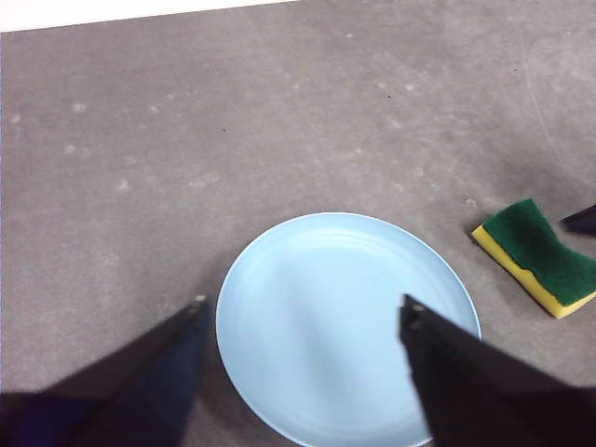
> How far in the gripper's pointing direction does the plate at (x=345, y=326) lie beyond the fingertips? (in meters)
0.175 meters in the pointing direction.
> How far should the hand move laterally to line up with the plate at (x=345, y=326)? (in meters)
For the plate at (x=345, y=326): 0.033 meters to the right.
